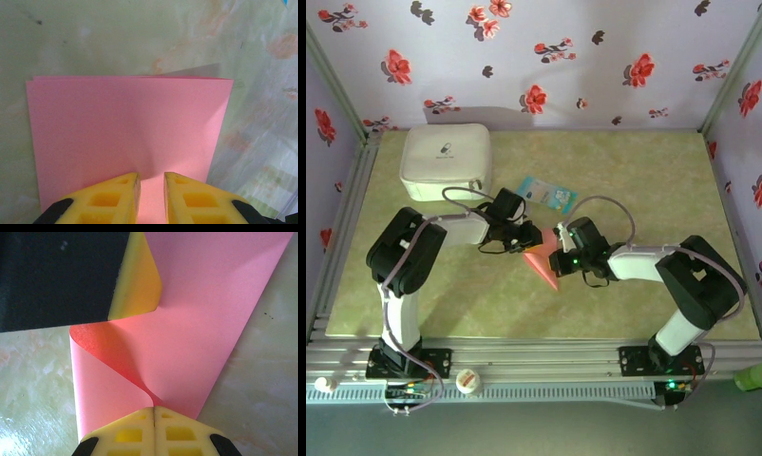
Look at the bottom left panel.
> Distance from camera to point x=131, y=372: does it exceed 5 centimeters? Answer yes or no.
yes
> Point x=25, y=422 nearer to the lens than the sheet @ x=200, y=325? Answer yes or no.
no
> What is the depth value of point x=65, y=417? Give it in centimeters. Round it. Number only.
13
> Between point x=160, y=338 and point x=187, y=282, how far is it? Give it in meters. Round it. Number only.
0.03
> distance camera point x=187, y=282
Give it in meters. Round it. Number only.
0.10
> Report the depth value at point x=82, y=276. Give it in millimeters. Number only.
57
